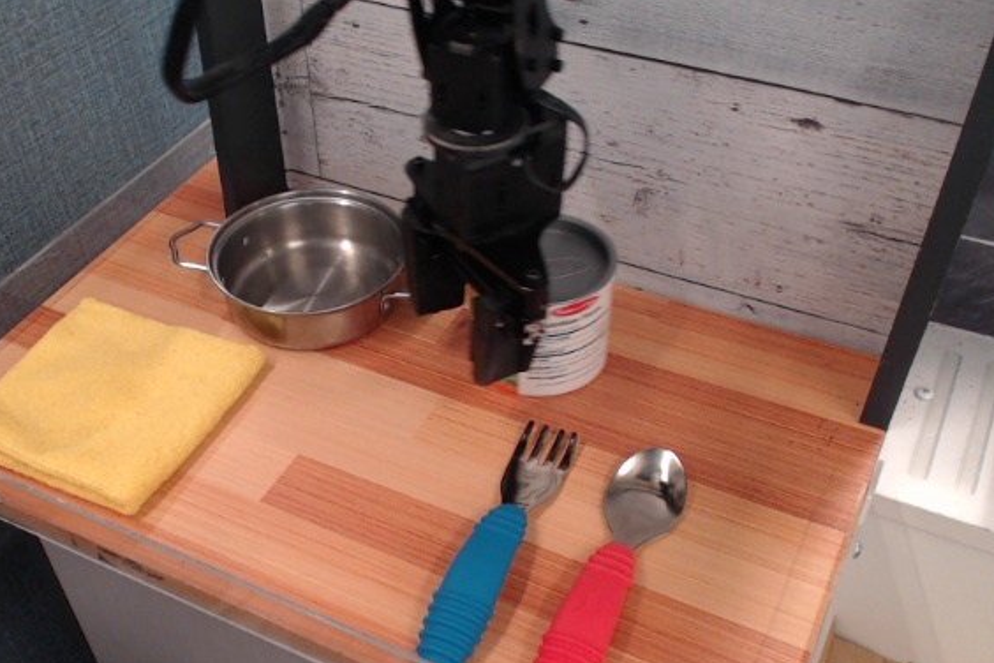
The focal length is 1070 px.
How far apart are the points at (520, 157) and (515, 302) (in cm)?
5.5
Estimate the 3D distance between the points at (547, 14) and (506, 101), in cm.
3.3
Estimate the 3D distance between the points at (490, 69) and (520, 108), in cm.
3.4
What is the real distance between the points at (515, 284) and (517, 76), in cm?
7.9
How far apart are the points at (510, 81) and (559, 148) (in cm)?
4.0
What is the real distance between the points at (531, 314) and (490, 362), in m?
0.032
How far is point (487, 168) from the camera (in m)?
0.406
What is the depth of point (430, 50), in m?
0.383
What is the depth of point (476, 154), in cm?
39.5
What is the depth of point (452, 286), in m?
0.495
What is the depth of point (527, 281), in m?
0.407
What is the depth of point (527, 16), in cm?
36.4
